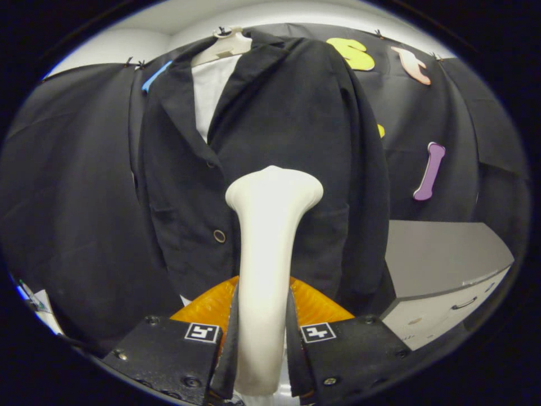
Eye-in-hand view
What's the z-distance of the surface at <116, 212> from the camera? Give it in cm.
67.7 centimetres
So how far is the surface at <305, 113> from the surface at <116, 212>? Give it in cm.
97.9 centimetres
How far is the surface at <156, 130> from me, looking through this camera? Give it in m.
0.245 metres
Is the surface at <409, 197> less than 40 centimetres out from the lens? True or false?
false
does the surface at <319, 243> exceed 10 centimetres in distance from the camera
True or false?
true
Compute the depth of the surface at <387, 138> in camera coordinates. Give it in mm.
530 millimetres
